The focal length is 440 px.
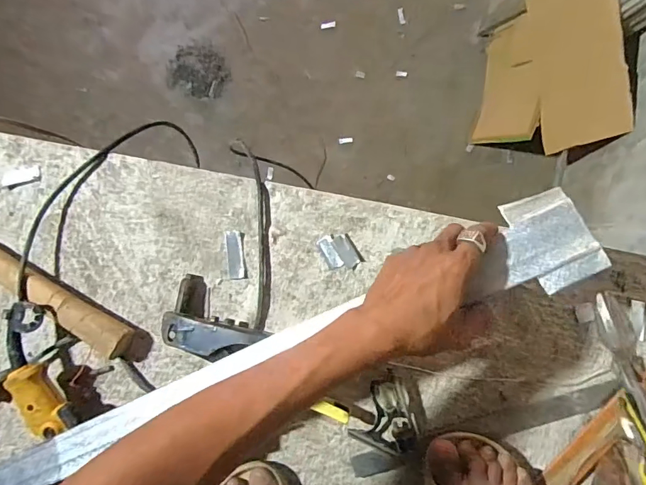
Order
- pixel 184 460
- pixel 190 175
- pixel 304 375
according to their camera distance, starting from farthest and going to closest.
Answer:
pixel 190 175 → pixel 304 375 → pixel 184 460

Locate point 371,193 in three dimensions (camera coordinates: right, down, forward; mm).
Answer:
(181, -182, 1644)

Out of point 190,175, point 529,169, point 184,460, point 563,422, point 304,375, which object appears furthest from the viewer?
point 529,169

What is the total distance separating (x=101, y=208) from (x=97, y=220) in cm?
1.6

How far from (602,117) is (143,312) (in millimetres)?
1171

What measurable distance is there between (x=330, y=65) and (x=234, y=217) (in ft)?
4.186

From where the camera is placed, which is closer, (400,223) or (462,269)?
(462,269)

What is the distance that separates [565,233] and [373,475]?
336 mm

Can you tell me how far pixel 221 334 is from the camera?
1.670 feet

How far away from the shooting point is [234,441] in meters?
0.281

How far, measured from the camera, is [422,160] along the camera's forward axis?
1633 mm

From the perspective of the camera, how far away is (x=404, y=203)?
164.9cm

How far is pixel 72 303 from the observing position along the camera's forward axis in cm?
53.7

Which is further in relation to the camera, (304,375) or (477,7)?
(477,7)

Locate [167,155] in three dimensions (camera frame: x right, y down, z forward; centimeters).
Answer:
(-59.8, -33.3, 173.5)

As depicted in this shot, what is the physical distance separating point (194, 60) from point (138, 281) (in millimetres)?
1409

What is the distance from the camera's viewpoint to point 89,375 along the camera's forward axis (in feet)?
1.810

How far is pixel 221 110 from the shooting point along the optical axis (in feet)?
5.615

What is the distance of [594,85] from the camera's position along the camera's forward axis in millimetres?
1136

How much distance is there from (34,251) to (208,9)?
1.476 metres

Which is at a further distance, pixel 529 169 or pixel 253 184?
pixel 529 169

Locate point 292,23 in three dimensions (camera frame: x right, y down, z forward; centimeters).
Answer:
(-10.9, -80.1, 165.1)

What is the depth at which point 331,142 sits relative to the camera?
1642mm
